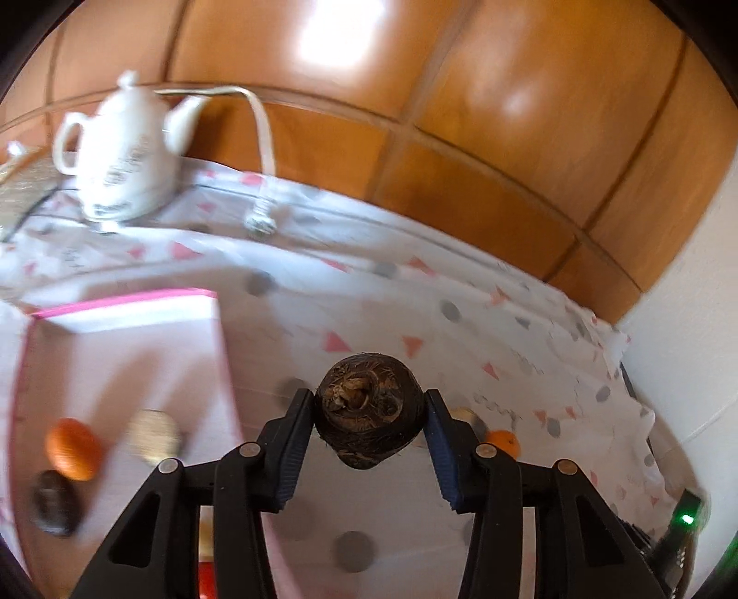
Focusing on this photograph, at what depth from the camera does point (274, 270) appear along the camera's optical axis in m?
0.266

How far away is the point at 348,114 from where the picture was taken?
0.990 ft

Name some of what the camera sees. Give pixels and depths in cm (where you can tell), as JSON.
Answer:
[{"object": "orange", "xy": [71, 447]}, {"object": "pink-edged tray", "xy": [217, 318], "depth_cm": 18.2}, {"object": "tablecloth", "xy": [461, 322], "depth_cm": 33.0}]

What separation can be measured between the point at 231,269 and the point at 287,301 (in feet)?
0.215

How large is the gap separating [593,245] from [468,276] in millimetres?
319

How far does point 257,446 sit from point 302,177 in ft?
1.272

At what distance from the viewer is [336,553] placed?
13.3 centimetres

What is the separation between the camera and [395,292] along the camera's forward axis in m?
0.313

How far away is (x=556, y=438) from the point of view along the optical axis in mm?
268

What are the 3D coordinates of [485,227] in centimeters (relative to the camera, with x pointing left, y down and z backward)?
(-19.7, -15.5, -42.0)

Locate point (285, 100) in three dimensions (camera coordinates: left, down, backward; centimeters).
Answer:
(10.8, -29.5, -28.1)

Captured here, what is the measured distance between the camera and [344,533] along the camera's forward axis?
14.4 cm

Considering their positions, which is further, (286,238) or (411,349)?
(286,238)

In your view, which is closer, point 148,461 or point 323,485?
point 148,461

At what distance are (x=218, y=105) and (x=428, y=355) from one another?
434mm

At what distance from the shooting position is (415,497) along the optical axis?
17.8cm

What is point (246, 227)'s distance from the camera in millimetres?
296

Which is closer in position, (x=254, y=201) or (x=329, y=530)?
(x=329, y=530)
